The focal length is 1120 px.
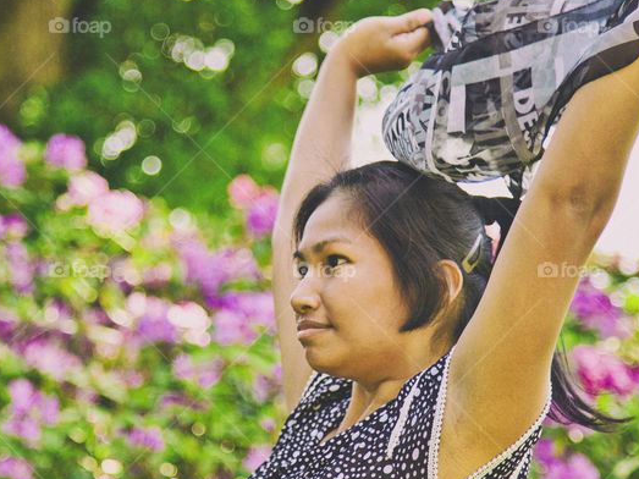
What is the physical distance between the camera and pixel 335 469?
54.3 inches

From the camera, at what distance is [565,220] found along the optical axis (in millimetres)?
1134

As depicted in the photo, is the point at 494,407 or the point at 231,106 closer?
the point at 494,407

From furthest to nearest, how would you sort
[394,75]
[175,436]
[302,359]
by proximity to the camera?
[394,75]
[175,436]
[302,359]

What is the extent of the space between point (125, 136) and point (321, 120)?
17.8 ft

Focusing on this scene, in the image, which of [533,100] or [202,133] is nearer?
[533,100]

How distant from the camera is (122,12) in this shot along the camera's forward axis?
22.7 ft

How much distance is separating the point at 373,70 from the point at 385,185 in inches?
17.7

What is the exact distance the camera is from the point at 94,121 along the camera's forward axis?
6495 millimetres

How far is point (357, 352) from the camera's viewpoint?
141 centimetres

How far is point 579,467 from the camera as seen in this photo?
2684mm

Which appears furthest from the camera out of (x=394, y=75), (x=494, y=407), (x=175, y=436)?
(x=394, y=75)

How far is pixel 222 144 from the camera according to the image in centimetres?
751

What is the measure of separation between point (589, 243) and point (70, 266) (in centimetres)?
216

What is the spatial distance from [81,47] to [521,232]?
20.4ft

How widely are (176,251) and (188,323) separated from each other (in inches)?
11.8

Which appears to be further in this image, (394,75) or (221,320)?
(394,75)

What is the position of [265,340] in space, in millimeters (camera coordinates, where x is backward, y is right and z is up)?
(-2916, -141, -264)

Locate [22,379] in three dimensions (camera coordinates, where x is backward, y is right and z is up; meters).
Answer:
(-2.77, -0.75, -0.35)

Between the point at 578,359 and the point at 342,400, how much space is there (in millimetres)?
1475

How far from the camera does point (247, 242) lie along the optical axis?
3.33 meters

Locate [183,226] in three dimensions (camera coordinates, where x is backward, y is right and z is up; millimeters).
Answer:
(-3336, -406, 38)

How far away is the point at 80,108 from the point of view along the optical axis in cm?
642
